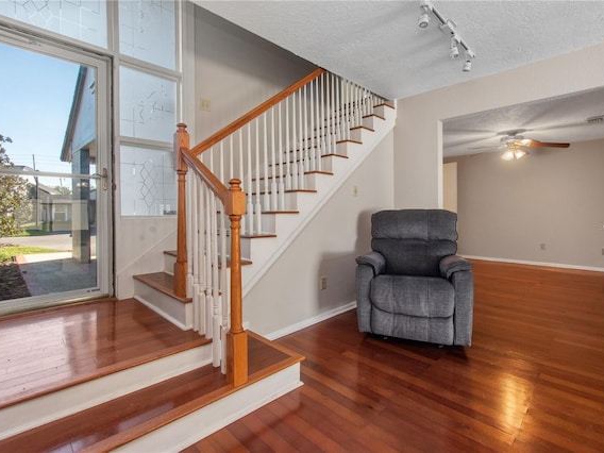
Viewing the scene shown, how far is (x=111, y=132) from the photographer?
2629 millimetres

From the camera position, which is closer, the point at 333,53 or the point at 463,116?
the point at 333,53

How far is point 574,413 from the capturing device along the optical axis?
165 cm

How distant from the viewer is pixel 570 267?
220 inches

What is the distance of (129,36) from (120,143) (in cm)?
94

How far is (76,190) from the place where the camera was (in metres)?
2.53

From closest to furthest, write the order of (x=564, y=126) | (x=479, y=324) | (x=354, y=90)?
(x=479, y=324), (x=354, y=90), (x=564, y=126)

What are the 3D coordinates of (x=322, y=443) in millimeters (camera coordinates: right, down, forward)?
(92, 981, 1436)

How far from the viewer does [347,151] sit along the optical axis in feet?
10.3

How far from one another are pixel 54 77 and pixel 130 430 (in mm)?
2606

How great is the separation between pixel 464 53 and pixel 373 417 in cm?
272

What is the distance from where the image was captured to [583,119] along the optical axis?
424 centimetres

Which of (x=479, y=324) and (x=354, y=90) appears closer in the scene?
(x=479, y=324)

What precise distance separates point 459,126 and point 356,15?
2967 mm

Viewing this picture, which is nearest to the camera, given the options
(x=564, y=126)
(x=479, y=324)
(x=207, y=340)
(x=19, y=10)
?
(x=207, y=340)

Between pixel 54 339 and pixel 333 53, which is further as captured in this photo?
pixel 333 53

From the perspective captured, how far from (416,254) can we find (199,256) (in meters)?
1.94

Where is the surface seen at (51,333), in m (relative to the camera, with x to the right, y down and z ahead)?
(-1.54, 0.66, 1.92)

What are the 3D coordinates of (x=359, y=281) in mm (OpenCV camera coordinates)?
(468, 444, 2586)

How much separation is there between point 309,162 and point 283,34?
44.3 inches

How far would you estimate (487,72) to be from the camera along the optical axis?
118 inches

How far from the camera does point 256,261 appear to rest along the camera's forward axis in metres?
2.35

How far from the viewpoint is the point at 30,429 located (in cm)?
128
